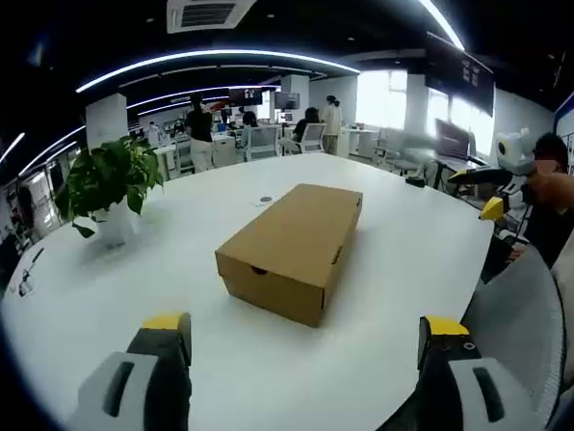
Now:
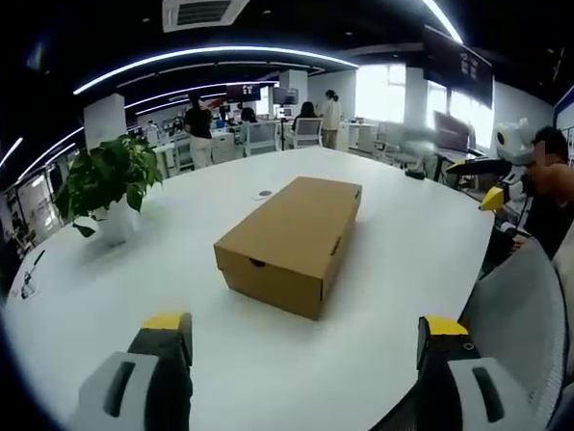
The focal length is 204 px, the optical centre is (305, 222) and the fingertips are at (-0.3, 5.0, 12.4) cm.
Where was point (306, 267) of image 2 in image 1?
[307, 275]
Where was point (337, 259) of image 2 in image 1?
[338, 268]
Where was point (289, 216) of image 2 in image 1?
[292, 223]
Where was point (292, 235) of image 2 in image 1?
[294, 243]
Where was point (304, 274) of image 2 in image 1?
[304, 282]
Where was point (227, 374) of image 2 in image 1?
[227, 380]
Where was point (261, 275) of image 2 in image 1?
[262, 282]
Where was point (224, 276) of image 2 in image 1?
[225, 282]
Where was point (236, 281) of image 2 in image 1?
[237, 287]
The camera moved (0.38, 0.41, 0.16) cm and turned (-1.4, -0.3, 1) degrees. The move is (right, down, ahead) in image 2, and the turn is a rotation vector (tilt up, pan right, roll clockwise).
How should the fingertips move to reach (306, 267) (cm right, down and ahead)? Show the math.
Same point in image 1: (307, 275)
Lens distortion: small
With the camera's turn undone = (307, 275) rotated by (1.4, 0.3, -1) degrees = (309, 270)
Parallax in x = 309 − 306 = 3 px, too small to triangulate
Depth ≈ 22.3 cm
Right of the camera = (x − centre x) × depth / focal length = (306 − 305) × 22.3 / 204 = 0.1 cm
Down from the camera = (y − centre y) × depth / focal length = (267 − 222) × 22.3 / 204 = 4.9 cm
Offset = (right, down, depth) − fingertips = (0.1, 4.9, 22.3) − (-0.3, 5.0, 12.4) = (0.4, -0.1, 9.9) cm
Between the fingers? no
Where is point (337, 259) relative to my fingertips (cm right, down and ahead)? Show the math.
Same point in image 1: (338, 268)
Lens distortion: small
With the camera's turn undone = (338, 268) rotated by (1.4, 0.3, -1) degrees = (340, 262)
Parallax in x = 340 − 337 = 3 px, too small to triangulate
Depth ≈ 29.5 cm
Right of the camera ≈ 4.7 cm
Down from the camera ≈ 5.5 cm
Offset = (right, down, depth) − fingertips = (4.7, 5.5, 29.5) − (-0.3, 5.0, 12.4) = (5.0, 0.5, 17.1) cm
Between the fingers? no
